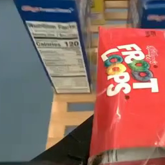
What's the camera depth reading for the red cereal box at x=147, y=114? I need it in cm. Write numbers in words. seven centimetres
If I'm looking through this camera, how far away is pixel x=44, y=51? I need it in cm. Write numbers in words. eighteen centimetres
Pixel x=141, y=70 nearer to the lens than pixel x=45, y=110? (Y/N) Y
